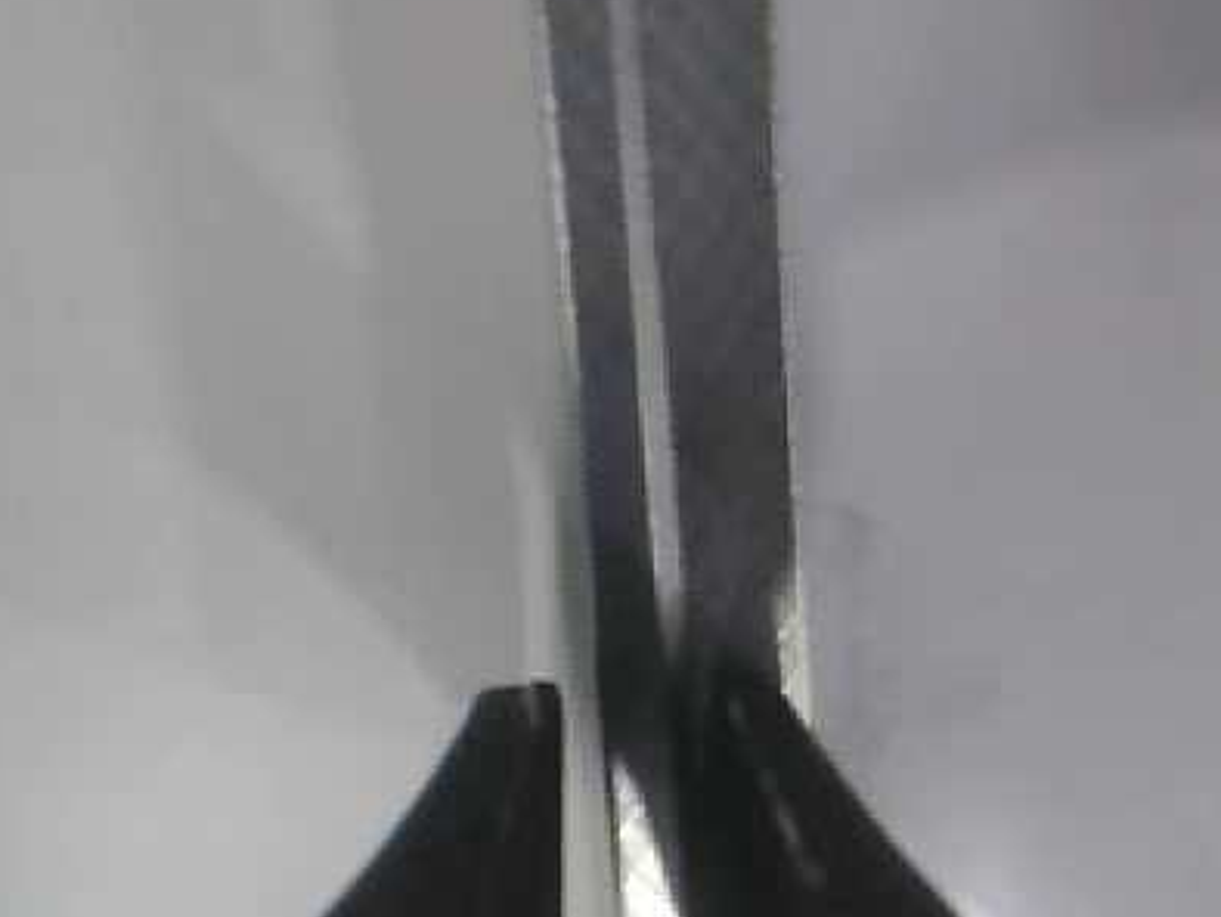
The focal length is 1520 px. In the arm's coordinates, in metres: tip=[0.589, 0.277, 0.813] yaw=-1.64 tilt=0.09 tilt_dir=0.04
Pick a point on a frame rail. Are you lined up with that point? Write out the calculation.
Frame rail: pixel (683, 168)
Where the gripper would land: (637, 720)
Error right in the picture ≈ 0.003 m
Error up in the picture ≈ 0.051 m
Picture right, in the arm's axes = (cos(yaw), sin(yaw)) = (cos(-1.64), sin(-1.64)) = (-0.069, -0.998)
Picture up, in the arm's axes = (-sin(yaw), cos(yaw)) = (0.998, -0.069)
Move = error right × picture right + error up × picture up = 0.003 × (-0.069, -0.998) + 0.051 × (0.998, -0.069) = (0.051, -0.007) m
Goal = tip + move = (0.589, 0.277) + (0.051, -0.007) = (0.640, 0.270) m
Length of the move = √(0.051² + (-0.007)²) = 0.051 m
Lined up (within 0.02 m)? 0.051 ≥ 0.02, so no
